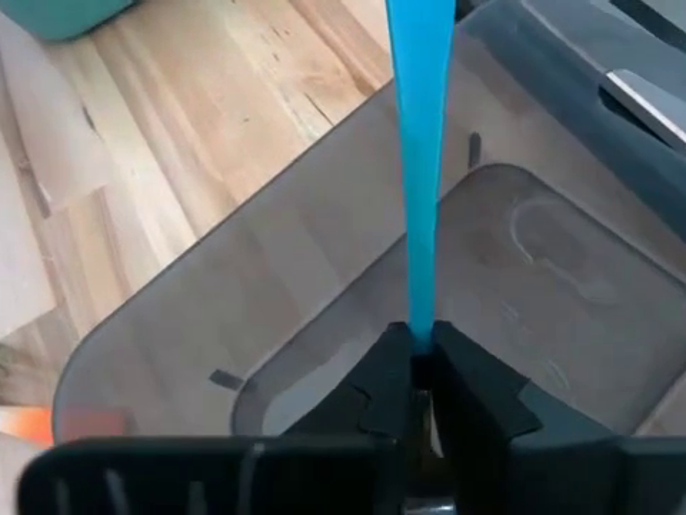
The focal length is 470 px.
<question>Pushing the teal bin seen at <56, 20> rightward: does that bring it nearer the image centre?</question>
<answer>yes</answer>
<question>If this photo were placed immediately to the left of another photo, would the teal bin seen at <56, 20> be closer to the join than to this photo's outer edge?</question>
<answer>no</answer>
